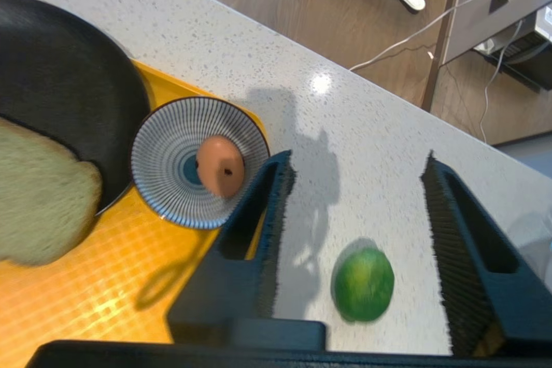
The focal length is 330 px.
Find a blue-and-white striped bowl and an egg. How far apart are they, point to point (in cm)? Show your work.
Blue-and-white striped bowl: pixel (194, 118), depth ≈ 28.8 cm
Egg: pixel (219, 161), depth ≈ 29.2 cm
Difference in the image plane ≈ 4.2 cm
Depth difference = 29.2 - 28.8 = 0.4 cm
Straight-line distance = √(difference in the image plane² + depth difference²) = √(4.2² + 0.4²) = 4.2 cm
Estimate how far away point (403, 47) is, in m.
1.49
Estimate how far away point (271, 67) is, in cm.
36.9
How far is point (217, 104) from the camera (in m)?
0.29
